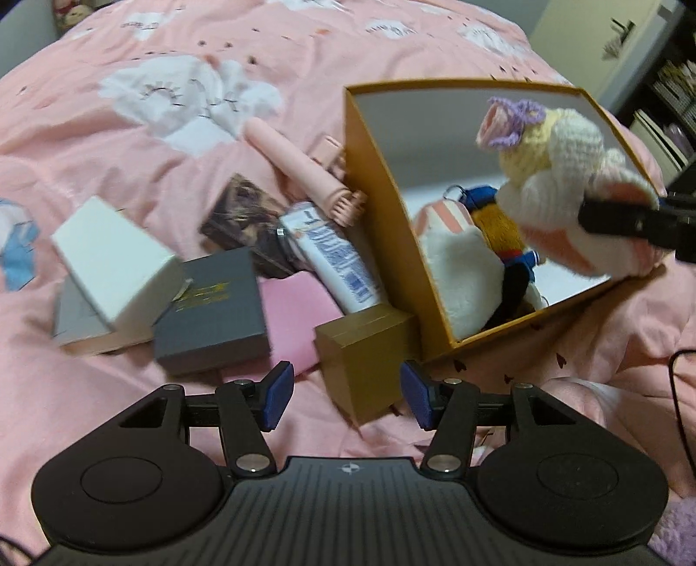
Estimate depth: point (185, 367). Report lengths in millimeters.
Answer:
182 millimeters
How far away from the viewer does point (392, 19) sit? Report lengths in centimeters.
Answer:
57.6 centimeters
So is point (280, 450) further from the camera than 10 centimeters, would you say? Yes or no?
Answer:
yes
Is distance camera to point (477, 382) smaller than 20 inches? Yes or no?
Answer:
yes
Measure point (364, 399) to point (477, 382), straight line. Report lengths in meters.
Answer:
0.116 meters
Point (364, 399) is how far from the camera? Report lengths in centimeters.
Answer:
20.1 centimeters
